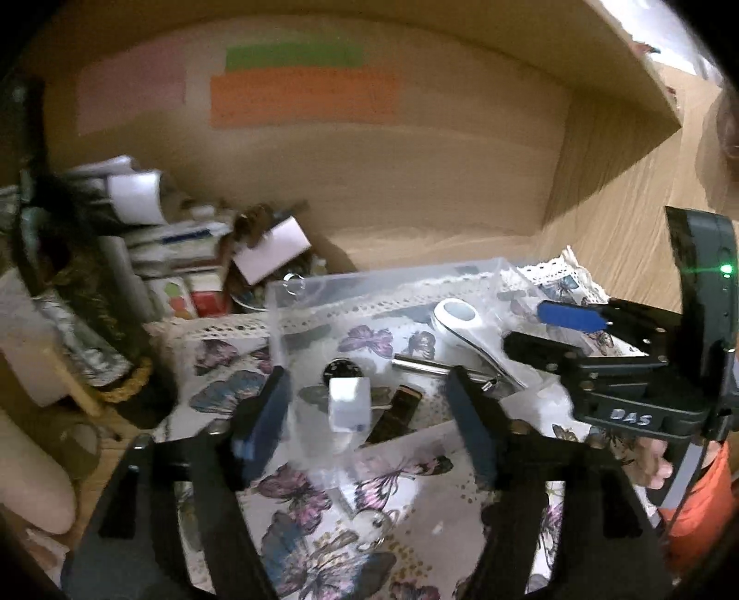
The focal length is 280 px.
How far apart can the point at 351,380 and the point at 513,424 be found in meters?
0.143

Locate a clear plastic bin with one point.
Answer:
(295, 295)

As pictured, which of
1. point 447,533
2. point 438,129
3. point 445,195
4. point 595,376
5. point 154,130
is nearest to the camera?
point 595,376

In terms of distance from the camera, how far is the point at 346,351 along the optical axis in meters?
0.276

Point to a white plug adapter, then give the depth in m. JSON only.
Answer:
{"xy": [349, 404], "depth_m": 0.191}

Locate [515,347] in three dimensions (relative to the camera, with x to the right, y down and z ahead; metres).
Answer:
(0.090, 0.030, 0.156)

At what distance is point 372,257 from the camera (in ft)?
1.276

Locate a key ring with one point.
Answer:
(369, 524)

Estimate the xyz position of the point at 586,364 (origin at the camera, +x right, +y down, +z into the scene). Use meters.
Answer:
(0.111, 0.034, 0.111)

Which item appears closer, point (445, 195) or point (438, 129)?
point (438, 129)

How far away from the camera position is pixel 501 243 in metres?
0.454

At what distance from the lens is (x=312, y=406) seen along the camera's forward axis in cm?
22.2

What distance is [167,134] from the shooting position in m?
0.203

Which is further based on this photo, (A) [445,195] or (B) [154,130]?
(A) [445,195]

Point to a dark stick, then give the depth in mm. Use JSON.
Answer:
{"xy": [396, 413], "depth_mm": 211}

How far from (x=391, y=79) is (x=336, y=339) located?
295 mm

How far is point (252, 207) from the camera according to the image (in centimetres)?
29.1

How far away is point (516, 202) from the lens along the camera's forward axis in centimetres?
40.9

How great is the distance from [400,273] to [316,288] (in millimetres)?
81

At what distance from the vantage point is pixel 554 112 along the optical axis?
314 millimetres

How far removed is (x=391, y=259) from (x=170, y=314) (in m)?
0.293
